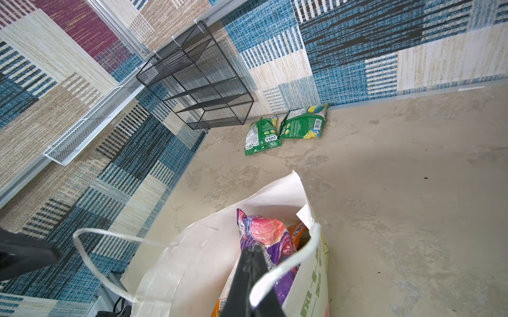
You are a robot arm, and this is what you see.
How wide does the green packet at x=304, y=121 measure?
About 0.15m
